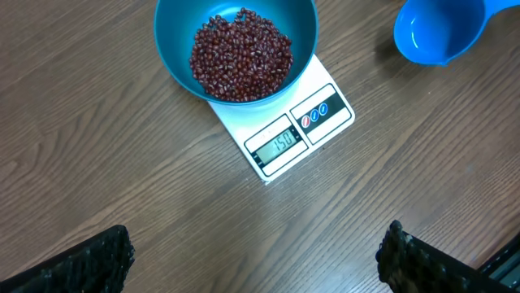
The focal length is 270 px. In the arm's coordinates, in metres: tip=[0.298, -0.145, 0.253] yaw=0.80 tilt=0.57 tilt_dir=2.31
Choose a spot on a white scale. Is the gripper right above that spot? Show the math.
White scale: pixel (280, 129)
Going straight down, the gripper lands at: (253, 194)
Gap right in the image ≈ 0.035 m
Gap up in the image ≈ 0.086 m
Image right, in the arm's axes = (cos(yaw), sin(yaw)) = (cos(0.80), sin(0.80)) = (0.697, 0.717)
Image up, in the arm's axes = (-sin(yaw), cos(yaw)) = (-0.717, 0.697)
Move = gap right × image right + gap up × image up = 0.035 × (0.697, 0.717) + 0.086 × (-0.717, 0.697) = (-0.037, 0.085) m
Goal = tip + move = (0.298, -0.145) + (-0.037, 0.085) = (0.261, -0.060) m
Distance to move = √((-0.037)² + 0.085²) = 0.093 m
Lined up (within 0.02 m)? 0.093 ≥ 0.02, so no
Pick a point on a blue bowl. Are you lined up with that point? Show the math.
Blue bowl: pixel (181, 15)
Going straight down, the gripper lands at: (253, 194)
Gap right in the image ≈ -0.085 m
Gap up in the image ≈ 0.207 m
Image right, in the arm's axes = (cos(yaw), sin(yaw)) = (cos(0.80), sin(0.80)) = (0.697, 0.717)
Image up, in the arm's axes = (-sin(yaw), cos(yaw)) = (-0.717, 0.697)
Move = gap right × image right + gap up × image up = -0.085 × (0.697, 0.717) + 0.207 × (-0.717, 0.697) = (-0.208, 0.083) m
Goal = tip + move = (0.298, -0.145) + (-0.208, 0.083) = (0.090, -0.062) m
Distance to move = √((-0.208)² + 0.083²) = 0.224 m
Lined up (within 0.02 m)? 0.224 ≥ 0.02, so no
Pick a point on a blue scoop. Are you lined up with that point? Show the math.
Blue scoop: pixel (439, 24)
Going straight down, the gripper lands at: (253, 194)
Gap right in the image ≈ 0.224 m
Gap up in the image ≈ 0.208 m
Image right, in the arm's axes = (cos(yaw), sin(yaw)) = (cos(0.80), sin(0.80)) = (0.697, 0.717)
Image up, in the arm's axes = (-sin(yaw), cos(yaw)) = (-0.717, 0.697)
Move = gap right × image right + gap up × image up = 0.224 × (0.697, 0.717) + 0.208 × (-0.717, 0.697) = (0.007, 0.306) m
Goal = tip + move = (0.298, -0.145) + (0.007, 0.306) = (0.305, 0.161) m
Distance to move = √(0.007² + 0.306²) = 0.306 m
Lined up (within 0.02 m)? 0.306 ≥ 0.02, so no
